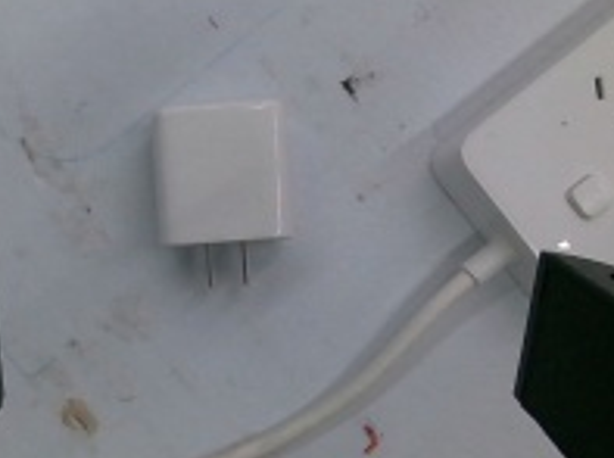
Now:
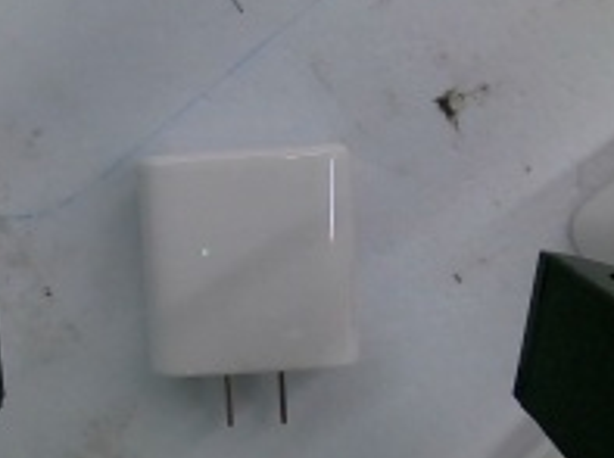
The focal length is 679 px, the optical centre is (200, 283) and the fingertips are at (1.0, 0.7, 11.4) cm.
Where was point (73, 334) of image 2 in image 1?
[104, 238]
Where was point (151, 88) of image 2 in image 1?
[158, 75]
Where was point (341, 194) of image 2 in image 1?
[280, 136]
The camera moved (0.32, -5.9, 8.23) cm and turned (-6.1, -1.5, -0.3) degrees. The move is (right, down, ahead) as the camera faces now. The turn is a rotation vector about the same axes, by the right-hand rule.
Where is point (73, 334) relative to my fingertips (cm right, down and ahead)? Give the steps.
Same point in image 1: (104, 238)
Lens distortion: small
With the camera's turn undone = (104, 238) rotated by (6.1, 1.5, 0.3) degrees = (121, 164)
Disparity in y = 164 - 334 = -170 px
Pixels from centre = 164 - 283 = -119 px
Depth = (focal length * move down - pixels from centre * move ahead) / disparity = (679 * (-5.9) - (-119) * 8.23) / (-170) = (-4006.1 - (-979.37)) / (-170) = -3026.73 / (-170) = 17.8 cm
Right of the camera = (x - centre x) * depth / focal length = (73 - 200) * 17.8 / 679 = -3.3 cm
Down from the camera = (y - centre y) * depth / focal length = (334 - 283) * 17.8 / 679 = 1.3 cm
Offset = (right, down, depth) - fingertips = (-3.3, 1.3, 17.8) - (1.0, 0.7, 11.4) = (-4.3, 0.6, 6.4) cm
Between the fingers? no
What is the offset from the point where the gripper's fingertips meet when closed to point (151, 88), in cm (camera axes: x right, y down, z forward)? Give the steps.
Same point in image 1: (158, 75)
Lens distortion: small
With the camera's turn undone = (158, 75) rotated by (6.1, 1.5, 0.3) degrees = (176, -7)
Disparity in y = -7 - 88 = -95 px
Pixels from centre = -7 - 283 = -290 px
Depth = (focal length * move down - pixels from centre * move ahead) / disparity = (679 * (-5.9) - (-290) * 8.23) / (-95) = (-4006.1 - (-2386.7)) / (-95) = -1619.4 / (-95) = 17.0 cm
Right of the camera = (x - centre x) * depth / focal length = (151 - 200) * 17.0 / 679 = -1.2 cm
Down from the camera = (y - centre y) * depth / focal length = (88 - 283) * 17.0 / 679 = -4.9 cm
Offset = (right, down, depth) - fingertips = (-1.2, -4.9, 17.0) - (1.0, 0.7, 11.4) = (-2.2, -5.6, 5.6) cm
Between the fingers? no
